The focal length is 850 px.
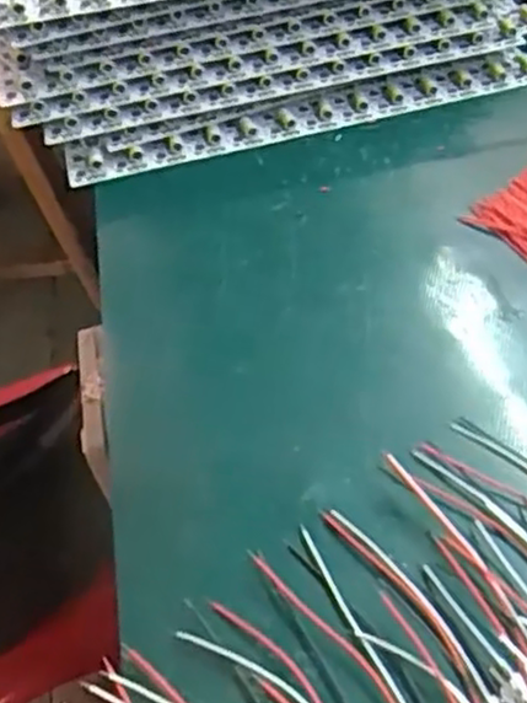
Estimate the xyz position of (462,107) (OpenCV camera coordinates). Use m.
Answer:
(0.117, -0.143, 0.479)

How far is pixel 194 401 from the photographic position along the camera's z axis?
0.359 m

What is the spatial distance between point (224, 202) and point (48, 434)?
1.097ft

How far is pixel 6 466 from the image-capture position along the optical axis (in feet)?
2.319

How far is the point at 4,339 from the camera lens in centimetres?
157.5

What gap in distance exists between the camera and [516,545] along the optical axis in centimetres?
30.0

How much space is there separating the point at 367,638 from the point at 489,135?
0.289m

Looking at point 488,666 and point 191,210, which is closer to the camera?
point 488,666

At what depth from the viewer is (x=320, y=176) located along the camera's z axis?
44.8cm

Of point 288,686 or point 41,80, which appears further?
point 41,80

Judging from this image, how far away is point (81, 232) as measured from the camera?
1169mm

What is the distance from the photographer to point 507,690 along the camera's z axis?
0.269 m

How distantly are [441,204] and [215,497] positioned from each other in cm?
19.4

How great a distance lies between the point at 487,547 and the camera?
29.9 centimetres

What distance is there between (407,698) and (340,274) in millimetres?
185

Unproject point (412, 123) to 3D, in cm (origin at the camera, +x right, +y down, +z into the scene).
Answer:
(8.6, -13.2, 47.4)

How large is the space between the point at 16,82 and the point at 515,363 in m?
0.312

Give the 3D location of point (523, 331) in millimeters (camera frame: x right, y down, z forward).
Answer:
(114, -9, 367)

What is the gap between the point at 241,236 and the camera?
42.7 centimetres

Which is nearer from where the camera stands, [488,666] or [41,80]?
[488,666]

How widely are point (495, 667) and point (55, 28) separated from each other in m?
0.379
